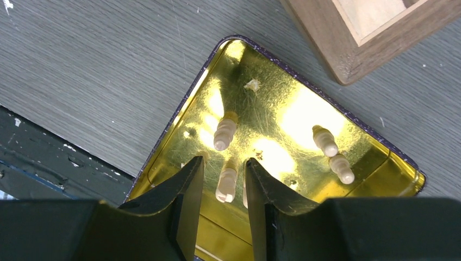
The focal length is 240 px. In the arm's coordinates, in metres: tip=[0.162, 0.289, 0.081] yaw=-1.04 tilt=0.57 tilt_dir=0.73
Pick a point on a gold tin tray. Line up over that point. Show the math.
Gold tin tray: at (272, 109)
Where the gripper would land: (228, 145)
Offset right in the picture ≈ 0.033 m
Offset up in the picture ≈ 0.020 m
Picture right, in the arm's axes = (cos(yaw), sin(yaw)) = (cos(-1.04), sin(-1.04)) = (0.506, -0.862)
Picture up, in the arm's axes = (-sin(yaw), cos(yaw)) = (0.862, 0.506)
Move = offset right × picture right + offset up × picture up = 0.033 × (0.506, -0.862) + 0.020 × (0.862, 0.506) = (0.034, -0.018) m
New position = tip + move = (0.162, 0.289) + (0.034, -0.018) = (0.196, 0.271) m
Distance to move = √(0.034² + (-0.018)²) = 0.038 m
Lined up before the move (within 0.02 m)? 0.038 ≥ 0.02, so no
